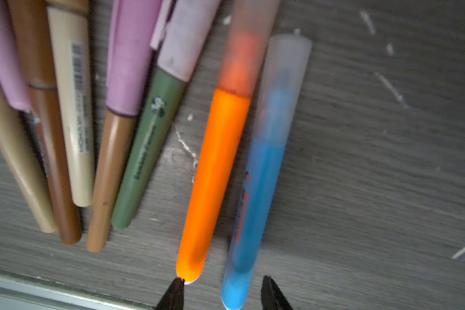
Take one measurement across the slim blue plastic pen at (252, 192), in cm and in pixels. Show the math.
Actual span ≈ 12.9 cm
Edges: (224, 305), (293, 34)
Span in pixels = √((293 − 224)² + (305 − 34)²) = 280 px
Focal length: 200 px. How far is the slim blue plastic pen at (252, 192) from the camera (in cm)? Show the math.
Depth = focal length × actual span ÷ span in pixels = 200 × 12.9 ÷ 280 = 9.2 cm
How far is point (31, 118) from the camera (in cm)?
9.7
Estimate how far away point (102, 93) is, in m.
0.090
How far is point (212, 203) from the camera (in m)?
0.093
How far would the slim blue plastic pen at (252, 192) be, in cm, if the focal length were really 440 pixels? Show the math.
Depth = focal length × actual span ÷ span in pixels = 440 × 12.9 ÷ 280 = 20.3 cm
